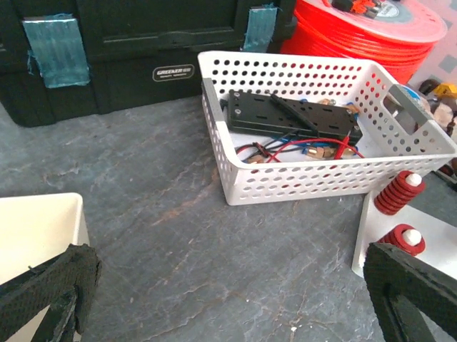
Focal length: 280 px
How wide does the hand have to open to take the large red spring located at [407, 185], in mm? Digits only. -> 28
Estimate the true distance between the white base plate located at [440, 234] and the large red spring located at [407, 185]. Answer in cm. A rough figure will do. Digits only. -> 9
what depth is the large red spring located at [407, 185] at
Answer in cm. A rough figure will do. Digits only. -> 31
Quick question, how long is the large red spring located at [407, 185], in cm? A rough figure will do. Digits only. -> 6
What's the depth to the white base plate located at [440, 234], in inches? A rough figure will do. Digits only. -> 13
